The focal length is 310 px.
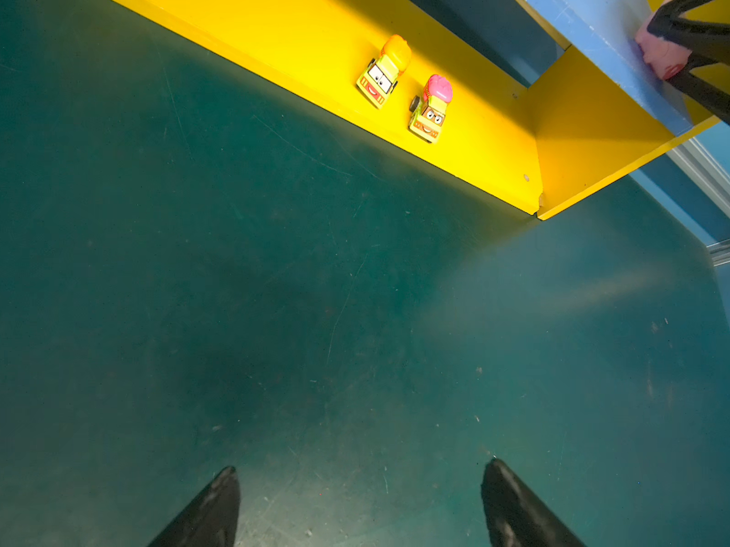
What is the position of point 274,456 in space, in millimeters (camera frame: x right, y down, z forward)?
(-53, 100, 170)

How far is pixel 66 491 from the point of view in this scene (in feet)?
0.419

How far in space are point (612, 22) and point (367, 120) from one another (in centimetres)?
18.6

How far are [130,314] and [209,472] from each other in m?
0.090

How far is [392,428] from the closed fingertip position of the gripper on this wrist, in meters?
0.130

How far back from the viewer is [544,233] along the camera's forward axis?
38.4 centimetres

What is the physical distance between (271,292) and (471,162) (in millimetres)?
250

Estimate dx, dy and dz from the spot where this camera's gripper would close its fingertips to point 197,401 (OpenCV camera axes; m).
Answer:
(-0.090, 0.007, 0.073)

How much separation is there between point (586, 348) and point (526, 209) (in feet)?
0.536

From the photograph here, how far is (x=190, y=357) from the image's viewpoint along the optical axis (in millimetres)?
168

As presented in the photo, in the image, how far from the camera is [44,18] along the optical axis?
194 mm

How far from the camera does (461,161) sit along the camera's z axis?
0.328m

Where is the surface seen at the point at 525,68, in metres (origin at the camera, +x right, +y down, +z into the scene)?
(0.238, -0.282, 0.487)

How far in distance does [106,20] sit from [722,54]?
0.374m

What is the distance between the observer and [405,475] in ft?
0.667

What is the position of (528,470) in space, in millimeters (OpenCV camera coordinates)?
(141, 159, 255)

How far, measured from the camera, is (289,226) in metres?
0.224

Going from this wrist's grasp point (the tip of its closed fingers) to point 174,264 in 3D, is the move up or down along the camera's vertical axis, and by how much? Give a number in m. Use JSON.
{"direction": "up", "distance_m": 0.063}

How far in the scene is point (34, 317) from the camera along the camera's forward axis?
144 mm

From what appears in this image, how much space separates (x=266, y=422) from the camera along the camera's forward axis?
17.5cm

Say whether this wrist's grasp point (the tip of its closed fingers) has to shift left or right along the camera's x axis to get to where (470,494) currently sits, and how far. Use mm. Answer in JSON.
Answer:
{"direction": "right", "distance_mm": 83}

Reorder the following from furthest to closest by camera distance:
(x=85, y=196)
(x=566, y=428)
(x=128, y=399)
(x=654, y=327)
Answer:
(x=654, y=327)
(x=566, y=428)
(x=85, y=196)
(x=128, y=399)

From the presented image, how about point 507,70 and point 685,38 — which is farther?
point 507,70

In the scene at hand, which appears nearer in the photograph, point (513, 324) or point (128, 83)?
point (128, 83)

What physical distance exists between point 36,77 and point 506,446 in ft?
1.305

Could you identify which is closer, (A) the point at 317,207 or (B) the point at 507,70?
(A) the point at 317,207

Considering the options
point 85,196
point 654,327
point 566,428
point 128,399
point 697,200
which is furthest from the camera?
point 697,200
